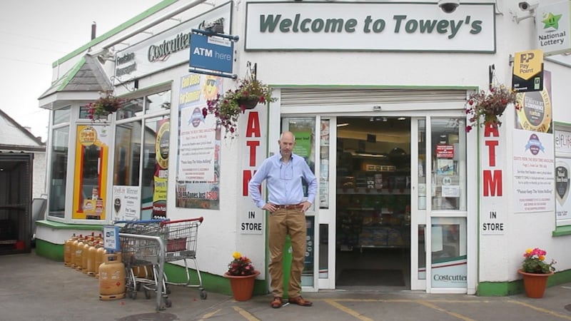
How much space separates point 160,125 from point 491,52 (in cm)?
524

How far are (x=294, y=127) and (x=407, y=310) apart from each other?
2.84 m

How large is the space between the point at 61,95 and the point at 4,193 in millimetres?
3113

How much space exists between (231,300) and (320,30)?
3.82 m

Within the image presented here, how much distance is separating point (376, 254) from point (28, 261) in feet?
22.9

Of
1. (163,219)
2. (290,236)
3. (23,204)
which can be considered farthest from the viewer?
(23,204)

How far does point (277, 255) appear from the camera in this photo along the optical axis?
6.09 m

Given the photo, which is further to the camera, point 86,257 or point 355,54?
point 86,257

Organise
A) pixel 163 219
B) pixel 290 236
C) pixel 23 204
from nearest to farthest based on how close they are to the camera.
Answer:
pixel 290 236 < pixel 163 219 < pixel 23 204

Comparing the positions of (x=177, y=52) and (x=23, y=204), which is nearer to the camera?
(x=177, y=52)

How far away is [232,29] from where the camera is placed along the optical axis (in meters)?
6.95

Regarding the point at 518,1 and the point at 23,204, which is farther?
the point at 23,204

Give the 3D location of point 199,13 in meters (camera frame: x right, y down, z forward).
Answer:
(-1.32, -2.27, 7.59)

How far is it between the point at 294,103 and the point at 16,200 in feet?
25.5

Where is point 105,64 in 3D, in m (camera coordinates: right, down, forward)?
(-3.68, -1.96, 10.08)

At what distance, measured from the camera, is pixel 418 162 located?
6883mm

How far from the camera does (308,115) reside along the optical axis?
6910 millimetres

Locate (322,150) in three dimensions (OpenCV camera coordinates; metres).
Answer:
(0.52, -0.14, 6.95)

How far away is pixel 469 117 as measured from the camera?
6.68m

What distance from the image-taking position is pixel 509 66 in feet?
22.1

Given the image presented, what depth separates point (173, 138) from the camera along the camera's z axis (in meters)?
7.77

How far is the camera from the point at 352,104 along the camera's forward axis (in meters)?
6.81

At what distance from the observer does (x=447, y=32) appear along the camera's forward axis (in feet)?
22.0
